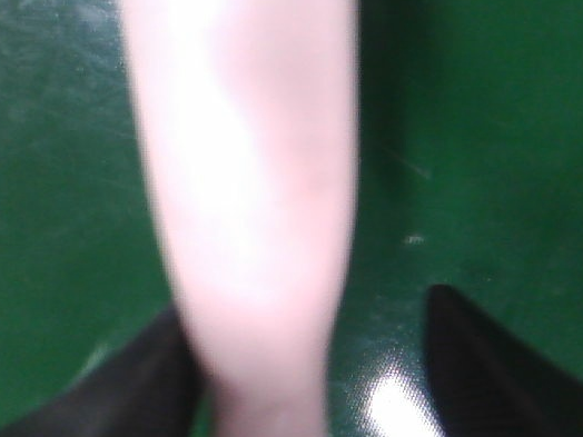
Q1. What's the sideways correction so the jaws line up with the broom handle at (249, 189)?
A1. Best guess: 1.1 cm to the left.

